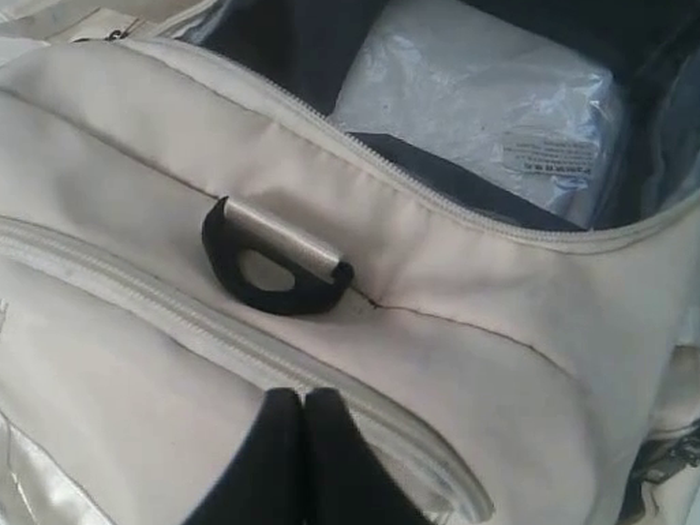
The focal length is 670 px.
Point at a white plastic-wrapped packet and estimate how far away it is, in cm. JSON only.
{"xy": [478, 97], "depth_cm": 42.7}
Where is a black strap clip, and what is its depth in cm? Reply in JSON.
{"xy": [268, 270], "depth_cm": 20.2}
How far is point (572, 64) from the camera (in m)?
0.43
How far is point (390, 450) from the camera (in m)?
0.18
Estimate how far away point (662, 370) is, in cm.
20.4
